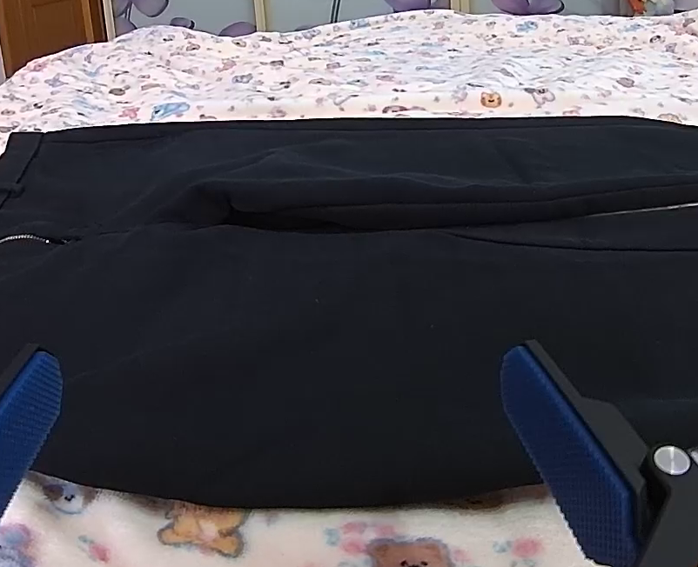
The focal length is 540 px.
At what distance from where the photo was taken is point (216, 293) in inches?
10.12

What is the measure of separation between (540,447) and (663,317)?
0.603 feet

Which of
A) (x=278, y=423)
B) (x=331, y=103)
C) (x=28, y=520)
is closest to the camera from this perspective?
(x=28, y=520)

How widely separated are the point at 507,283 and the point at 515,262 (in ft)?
0.070

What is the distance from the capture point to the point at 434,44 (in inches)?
40.44

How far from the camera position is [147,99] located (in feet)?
2.202

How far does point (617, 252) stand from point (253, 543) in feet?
0.809

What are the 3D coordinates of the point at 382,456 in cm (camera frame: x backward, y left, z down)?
(-17.5, -1.2, 5.9)

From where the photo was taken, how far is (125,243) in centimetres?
28.6

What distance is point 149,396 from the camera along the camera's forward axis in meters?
0.196

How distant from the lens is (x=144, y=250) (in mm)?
281

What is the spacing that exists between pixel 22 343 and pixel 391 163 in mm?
294

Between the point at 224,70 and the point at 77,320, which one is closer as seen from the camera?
the point at 77,320

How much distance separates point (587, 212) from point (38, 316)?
0.335 m

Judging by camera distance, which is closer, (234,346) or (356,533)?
(356,533)

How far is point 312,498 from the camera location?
0.527 ft

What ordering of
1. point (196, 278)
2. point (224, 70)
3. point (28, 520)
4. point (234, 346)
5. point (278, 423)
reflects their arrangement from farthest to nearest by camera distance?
point (224, 70)
point (196, 278)
point (234, 346)
point (278, 423)
point (28, 520)

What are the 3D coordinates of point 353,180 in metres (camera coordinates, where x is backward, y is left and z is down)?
(-0.319, -0.003, -0.062)

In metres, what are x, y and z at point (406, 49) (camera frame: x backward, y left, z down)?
(-1.007, -0.125, -0.470)

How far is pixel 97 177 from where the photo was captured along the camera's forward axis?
0.411 metres

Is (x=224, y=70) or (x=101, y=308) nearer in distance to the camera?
(x=101, y=308)

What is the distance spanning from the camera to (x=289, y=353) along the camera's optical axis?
8.75 inches

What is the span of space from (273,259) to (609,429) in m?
0.224
